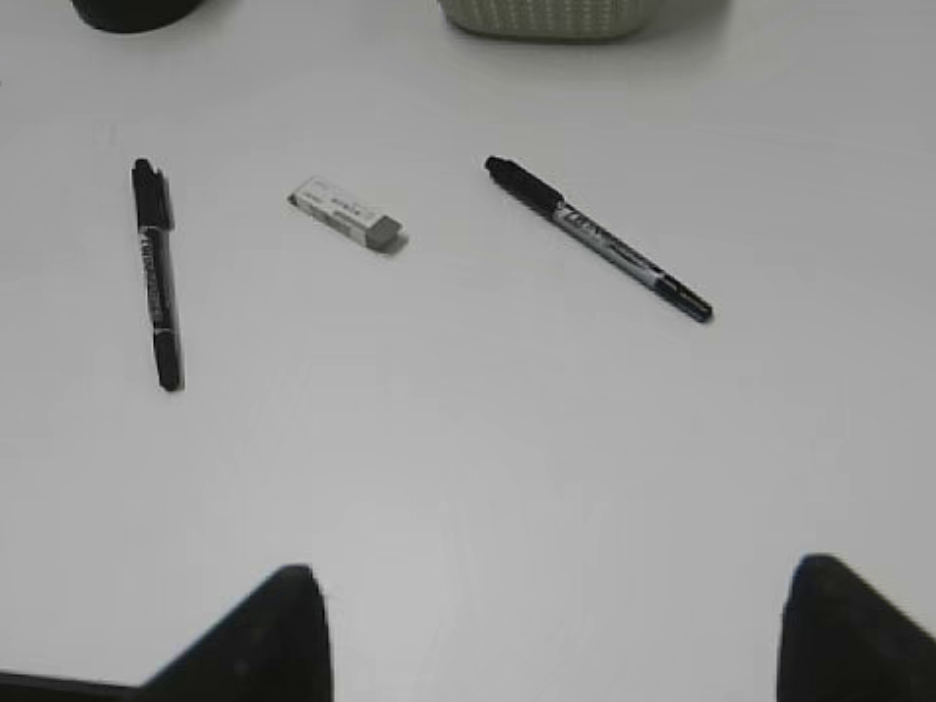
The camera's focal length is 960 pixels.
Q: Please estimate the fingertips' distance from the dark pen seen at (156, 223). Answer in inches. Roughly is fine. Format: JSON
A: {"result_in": 16}
